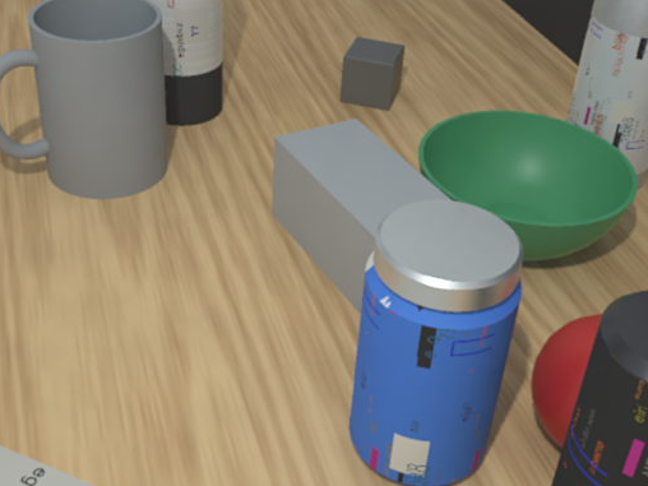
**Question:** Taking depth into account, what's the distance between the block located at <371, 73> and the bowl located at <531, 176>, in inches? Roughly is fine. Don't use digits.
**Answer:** Six inches.

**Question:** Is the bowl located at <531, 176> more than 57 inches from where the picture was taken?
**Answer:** Nope.

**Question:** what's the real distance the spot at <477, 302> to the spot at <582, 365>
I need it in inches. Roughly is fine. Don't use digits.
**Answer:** Three inches.

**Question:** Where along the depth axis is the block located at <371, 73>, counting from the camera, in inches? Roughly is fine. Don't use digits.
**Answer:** Twenty-seven inches.

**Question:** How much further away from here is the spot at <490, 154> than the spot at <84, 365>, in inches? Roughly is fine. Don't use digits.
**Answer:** Six inches.

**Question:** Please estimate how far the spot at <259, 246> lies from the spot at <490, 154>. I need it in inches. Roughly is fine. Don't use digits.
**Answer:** Seven inches.

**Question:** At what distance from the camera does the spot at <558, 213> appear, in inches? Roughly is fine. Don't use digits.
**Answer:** Twenty-four inches.

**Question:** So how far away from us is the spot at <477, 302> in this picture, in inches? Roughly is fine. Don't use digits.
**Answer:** Fourteen inches.

